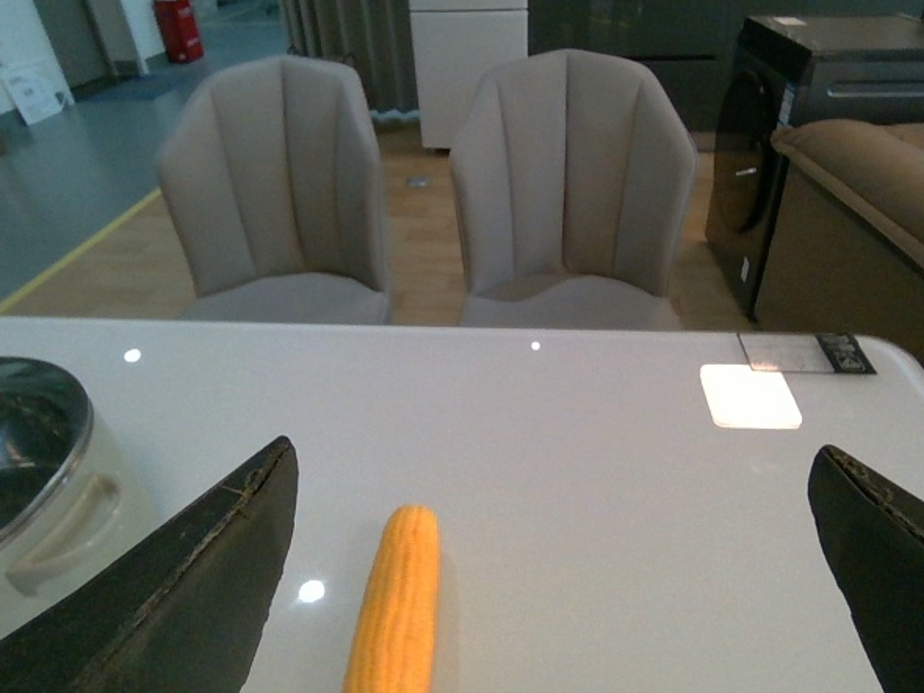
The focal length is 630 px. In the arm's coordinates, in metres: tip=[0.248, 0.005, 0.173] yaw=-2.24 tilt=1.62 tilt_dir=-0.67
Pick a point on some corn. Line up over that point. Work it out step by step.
Corn: at (392, 657)
Where the gripper would land: below the picture
Offset right in the picture ~ -0.079 m
Offset up in the picture ~ 0.150 m
Picture right, in the arm's axes = (cos(yaw), sin(yaw)) = (cos(-2.24), sin(-2.24)) = (-0.620, -0.784)
Picture up, in the arm's axes = (-sin(yaw), cos(yaw)) = (0.784, -0.620)
Move = offset right * picture right + offset up * picture up = -0.079 * (-0.620, -0.784) + 0.150 * (0.784, -0.620) = (0.167, -0.031) m
Goal = tip + move = (0.248, 0.005) + (0.167, -0.031) = (0.415, -0.026) m
Distance to move = sqrt(0.167**2 + (-0.031)**2) = 0.170 m
Lined up to begin with (within 0.02 m)? 0.170 >= 0.02, so no
